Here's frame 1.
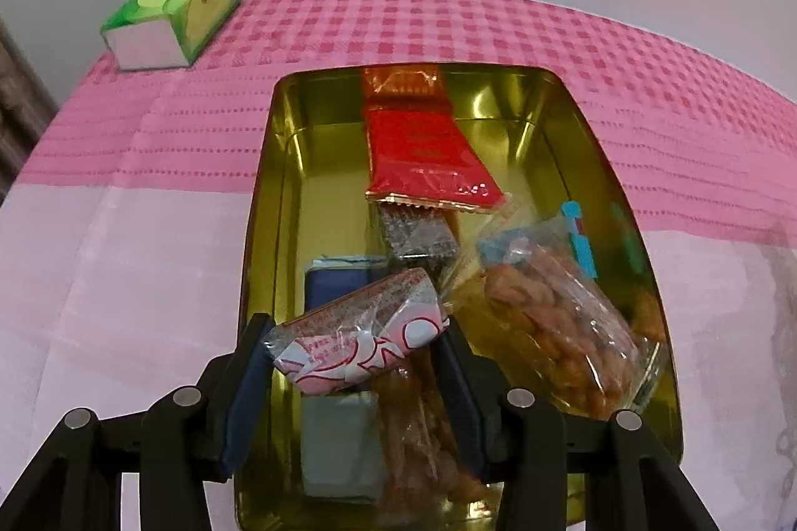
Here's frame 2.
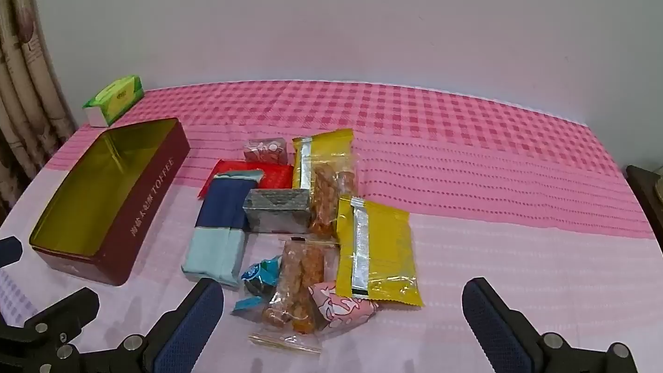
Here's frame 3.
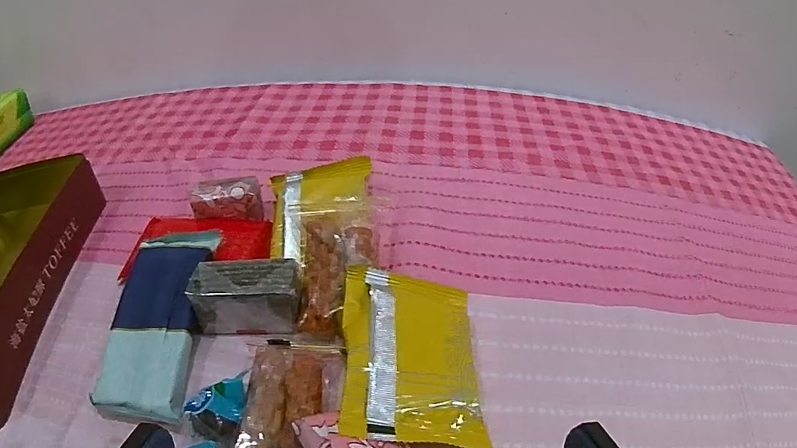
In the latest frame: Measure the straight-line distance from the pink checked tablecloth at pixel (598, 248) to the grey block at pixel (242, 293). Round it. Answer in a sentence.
The distance separating the pink checked tablecloth at pixel (598, 248) and the grey block at pixel (242, 293) is roughly 23 cm.

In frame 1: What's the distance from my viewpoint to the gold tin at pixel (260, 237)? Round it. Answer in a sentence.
As far as I can tell, the gold tin at pixel (260, 237) is 16 cm from the camera.

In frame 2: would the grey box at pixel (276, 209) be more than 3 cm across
Yep

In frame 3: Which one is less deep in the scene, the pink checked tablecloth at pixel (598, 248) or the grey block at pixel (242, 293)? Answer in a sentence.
Between the pink checked tablecloth at pixel (598, 248) and the grey block at pixel (242, 293), the lens is nearest to the grey block.

